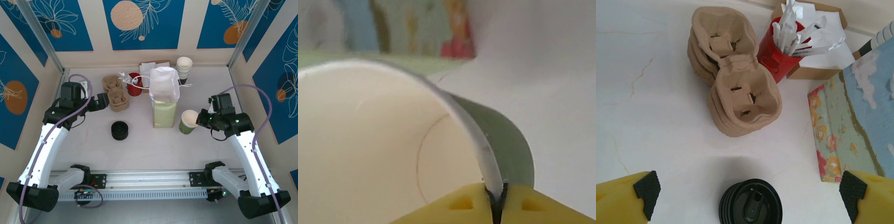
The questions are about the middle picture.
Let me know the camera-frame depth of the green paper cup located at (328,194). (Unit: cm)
14.7 centimetres

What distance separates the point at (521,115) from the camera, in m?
0.310 metres

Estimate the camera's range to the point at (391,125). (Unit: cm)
15.8 centimetres

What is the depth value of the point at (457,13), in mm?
309 millimetres

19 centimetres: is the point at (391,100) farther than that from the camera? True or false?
false

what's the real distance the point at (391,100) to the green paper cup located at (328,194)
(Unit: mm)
41 millimetres

